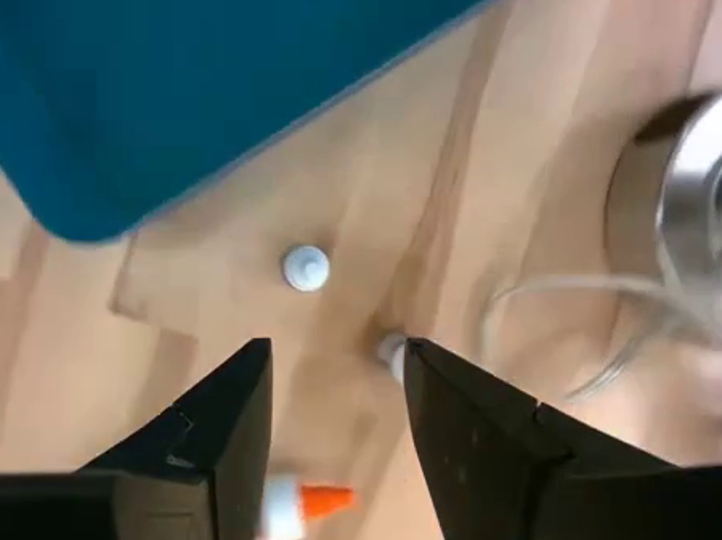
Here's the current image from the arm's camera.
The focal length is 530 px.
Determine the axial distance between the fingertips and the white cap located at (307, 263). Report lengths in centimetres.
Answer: About 10.9 cm
